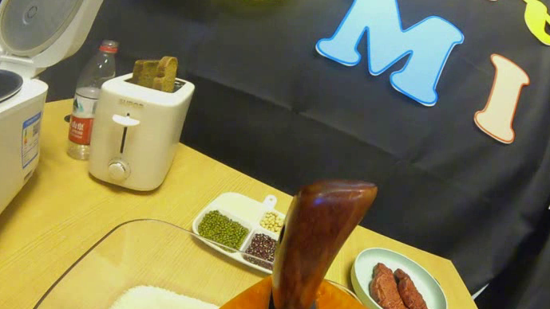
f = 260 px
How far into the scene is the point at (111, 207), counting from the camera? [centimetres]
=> 28.4 centimetres
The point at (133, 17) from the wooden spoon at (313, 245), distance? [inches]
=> 29.9 inches
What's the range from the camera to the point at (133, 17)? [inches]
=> 20.7 inches
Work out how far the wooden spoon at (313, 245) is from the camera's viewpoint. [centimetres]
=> 7.9 centimetres
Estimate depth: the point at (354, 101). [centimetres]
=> 57.9 centimetres
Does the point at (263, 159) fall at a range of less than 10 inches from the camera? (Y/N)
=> N
